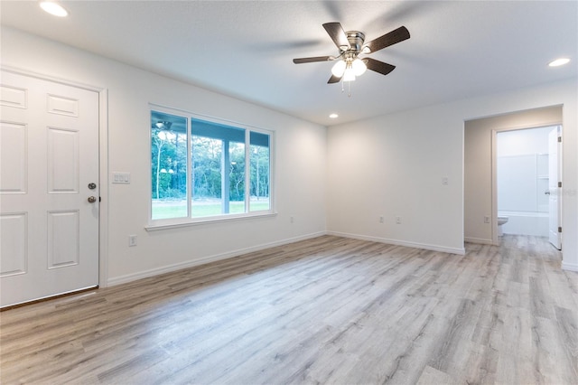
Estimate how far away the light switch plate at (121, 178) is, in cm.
288.1
